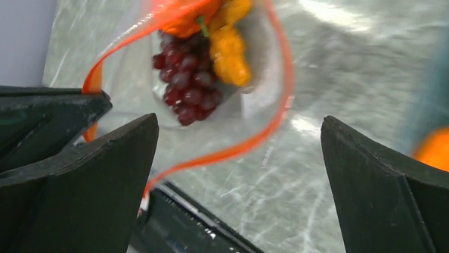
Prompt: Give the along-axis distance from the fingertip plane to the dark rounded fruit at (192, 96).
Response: Counting only the direction the gripper points, the dark rounded fruit at (192, 96) is ahead of the jaw tips by 12.5 cm.

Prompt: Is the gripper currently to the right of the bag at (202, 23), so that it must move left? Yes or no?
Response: yes

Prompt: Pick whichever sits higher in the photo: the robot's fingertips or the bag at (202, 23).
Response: The bag at (202, 23) is higher in the photo.

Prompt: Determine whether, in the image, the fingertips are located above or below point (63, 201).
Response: The fingertips appear above point (63, 201) in the image.

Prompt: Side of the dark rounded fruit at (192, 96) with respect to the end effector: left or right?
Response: In the photo, the dark rounded fruit at (192, 96) is found to the left of the gripper.

